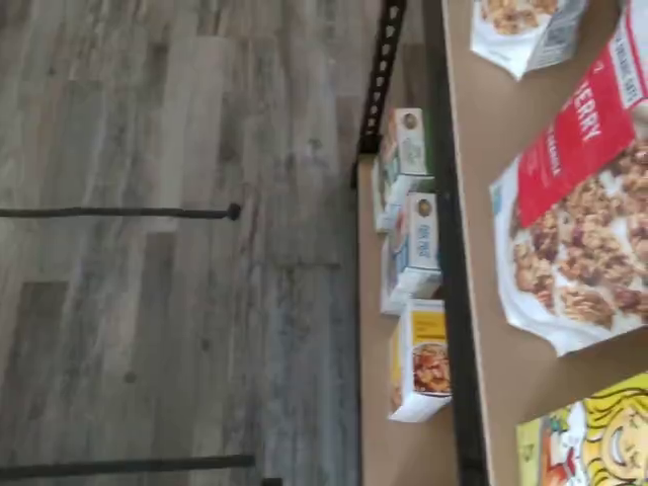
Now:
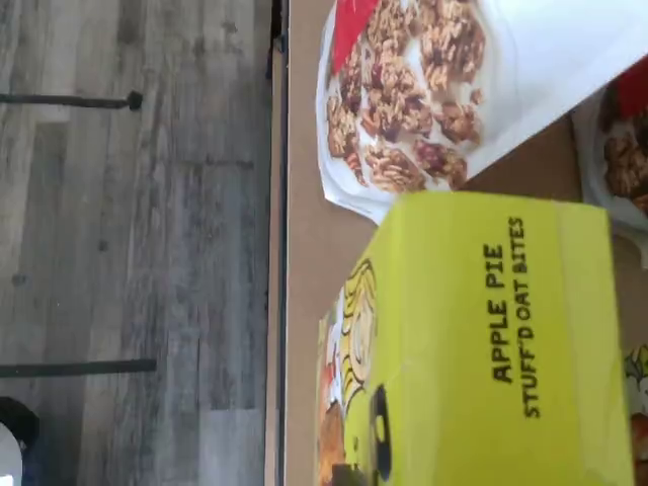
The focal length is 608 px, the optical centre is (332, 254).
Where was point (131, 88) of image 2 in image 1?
[230, 200]
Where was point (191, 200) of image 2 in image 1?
[285, 301]
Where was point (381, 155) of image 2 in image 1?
[576, 294]
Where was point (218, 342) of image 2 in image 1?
[312, 438]
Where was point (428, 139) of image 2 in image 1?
[628, 286]
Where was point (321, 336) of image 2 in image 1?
[528, 440]
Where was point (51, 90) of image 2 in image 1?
[160, 203]
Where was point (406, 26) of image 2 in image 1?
[612, 208]
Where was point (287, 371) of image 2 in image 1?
[492, 470]
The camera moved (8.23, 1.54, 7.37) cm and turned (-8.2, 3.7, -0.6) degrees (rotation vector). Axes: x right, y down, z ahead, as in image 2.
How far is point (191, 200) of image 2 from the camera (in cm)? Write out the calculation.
Same point in image 1: (285, 301)
Lens distortion: small
Without the rotation = (285, 301) rotated by (8.2, -3.7, 0.6) degrees = (245, 213)
Parallax in x = 245 - 191 = 54 px
Pixels from centre = 245 - 332 = -87 px
Depth = (focal length · move right - pixels from centre · move ahead) / parallax = (608 · 8.23 - (-87) · 7.37) / 54 = (5003.84 - (-641.19)) / 54 = 5645.03 / 54 = 104.5 cm
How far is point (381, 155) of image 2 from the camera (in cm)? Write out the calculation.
Same point in image 1: (576, 294)
Lens distortion: small
Without the rotation = (576, 294) rotated by (8.2, -3.7, 0.6) degrees = (532, 209)
Parallax in x = 532 - 381 = 151 px
Pixels from centre = 532 - 332 = 200 px
Depth = (focal length · move right - pixels from centre · move ahead) / parallax = (608 · 8.23 - 200 · 7.37) / 151 = (5003.84 - 1474) / 151 = 3529.84 / 151 = 23.4 cm
